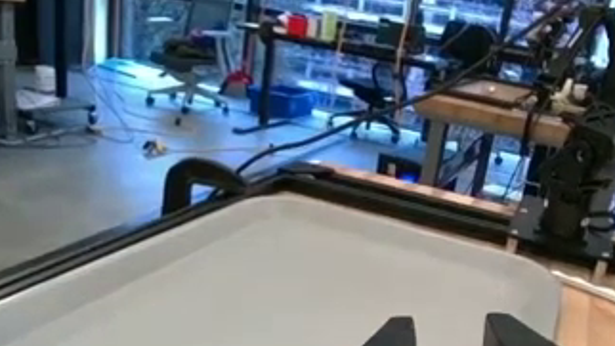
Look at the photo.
Give me the depth of pixel (148, 228). Use m.
=> 0.62m.
camera to pixel (375, 43) distance pls
Use m.
=> 4.38m.
How far off is pixel (132, 199) from whoever took this picture (m)?
=> 3.40m.
whats closer to the camera pixel (35, 77) or pixel (573, 280)
=> Pixel (573, 280).
Is pixel (148, 86) nearer than 8m to the camera or not? (yes/no)
=> Yes.
what is distance of pixel (562, 180) to the camera
Use m.
=> 0.71m.
